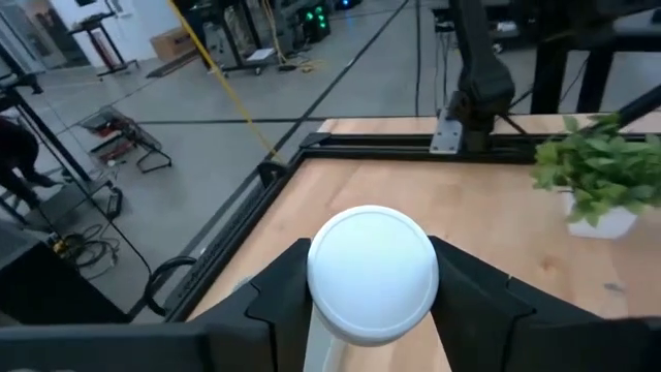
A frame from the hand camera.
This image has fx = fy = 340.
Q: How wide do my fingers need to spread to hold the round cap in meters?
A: 0.035
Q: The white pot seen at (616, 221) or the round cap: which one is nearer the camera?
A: round cap
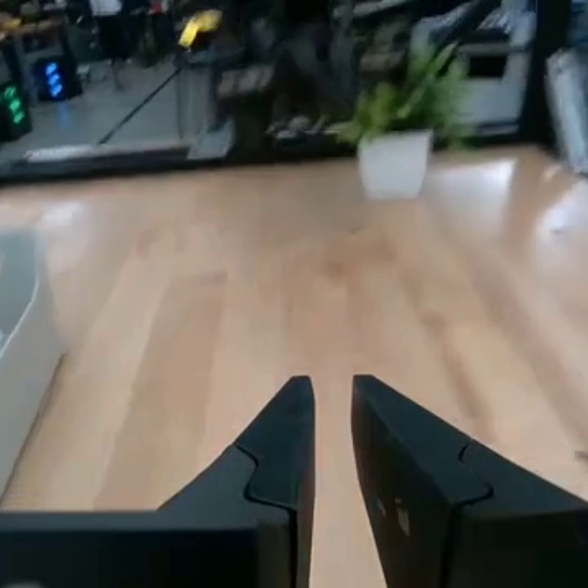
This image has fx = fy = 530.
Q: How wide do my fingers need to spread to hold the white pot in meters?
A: 0.066
